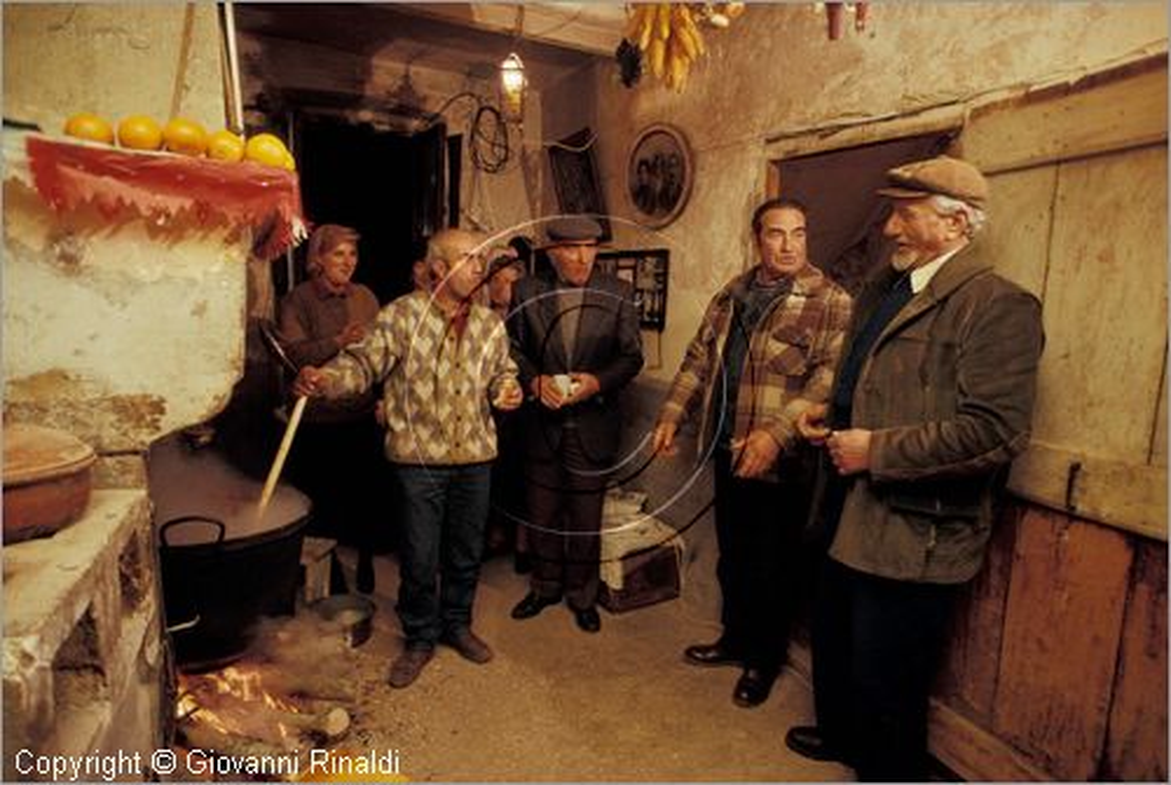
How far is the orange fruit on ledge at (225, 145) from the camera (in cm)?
232.8
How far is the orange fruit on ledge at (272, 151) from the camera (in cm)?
241.0
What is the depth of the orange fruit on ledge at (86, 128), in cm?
214.8
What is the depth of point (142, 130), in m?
2.203
